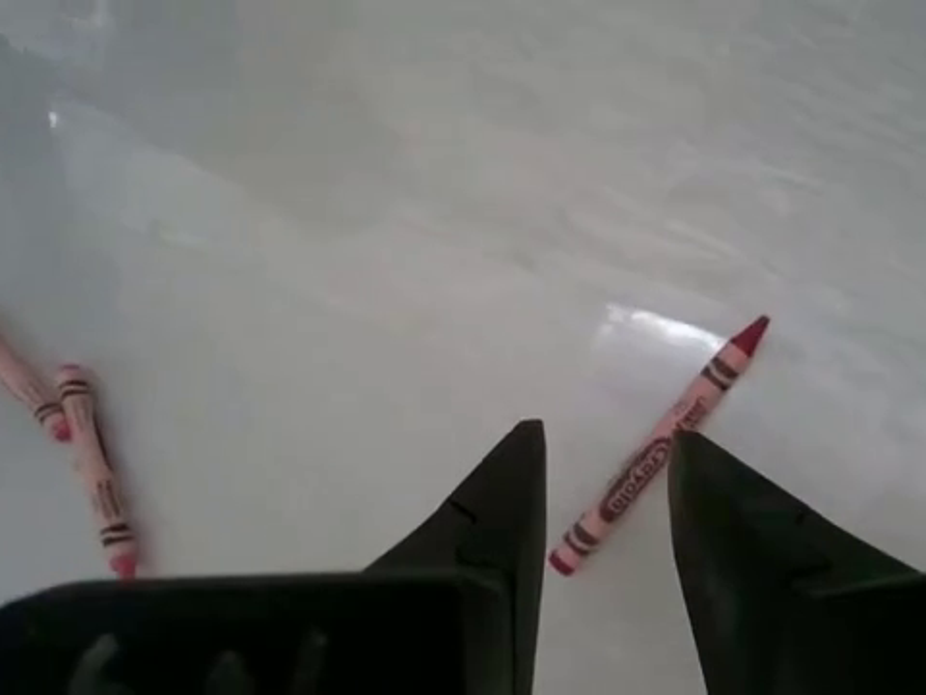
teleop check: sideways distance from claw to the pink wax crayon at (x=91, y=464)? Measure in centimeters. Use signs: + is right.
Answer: -18.2
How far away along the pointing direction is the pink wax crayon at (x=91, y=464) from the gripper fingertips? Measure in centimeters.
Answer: 10.6
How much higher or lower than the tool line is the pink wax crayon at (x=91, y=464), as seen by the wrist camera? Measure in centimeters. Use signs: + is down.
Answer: 6.6
